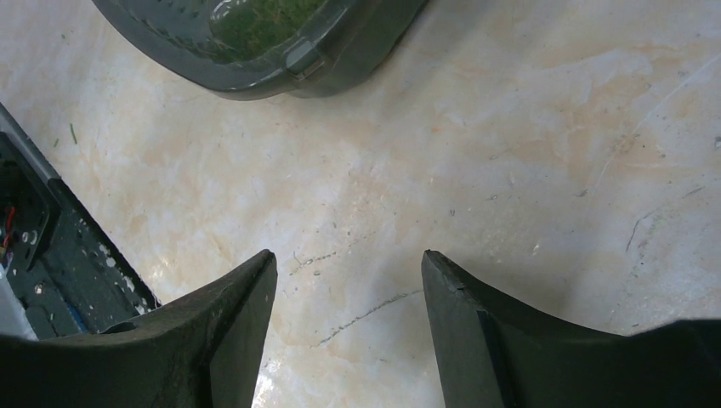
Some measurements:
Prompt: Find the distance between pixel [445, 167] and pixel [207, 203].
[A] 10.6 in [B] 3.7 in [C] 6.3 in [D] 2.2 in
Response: [C]

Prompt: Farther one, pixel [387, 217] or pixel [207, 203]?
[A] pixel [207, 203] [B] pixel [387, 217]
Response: [A]

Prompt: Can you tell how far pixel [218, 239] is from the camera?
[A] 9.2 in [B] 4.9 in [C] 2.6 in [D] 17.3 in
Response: [A]

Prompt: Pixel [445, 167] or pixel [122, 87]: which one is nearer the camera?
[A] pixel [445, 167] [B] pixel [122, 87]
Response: [A]

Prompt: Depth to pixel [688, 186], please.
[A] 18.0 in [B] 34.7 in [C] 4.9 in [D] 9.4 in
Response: [C]

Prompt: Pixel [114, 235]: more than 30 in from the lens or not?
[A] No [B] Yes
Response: [A]

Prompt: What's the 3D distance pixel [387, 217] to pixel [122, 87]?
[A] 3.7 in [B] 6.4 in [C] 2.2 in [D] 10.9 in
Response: [D]

